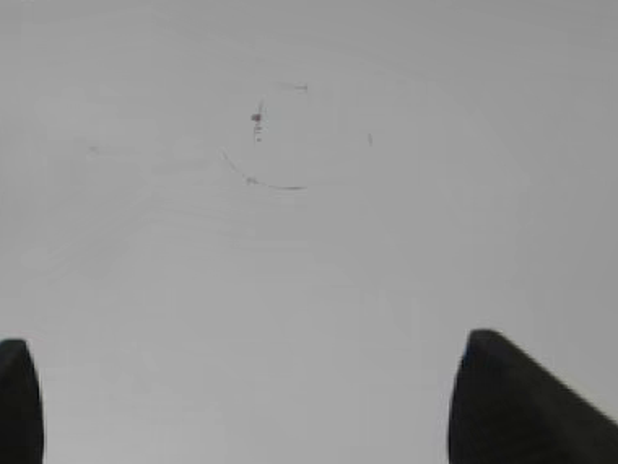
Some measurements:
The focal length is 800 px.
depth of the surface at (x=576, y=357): 37.4 centimeters
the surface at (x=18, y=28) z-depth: 51.5 centimeters
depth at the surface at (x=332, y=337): 37.6 centimeters
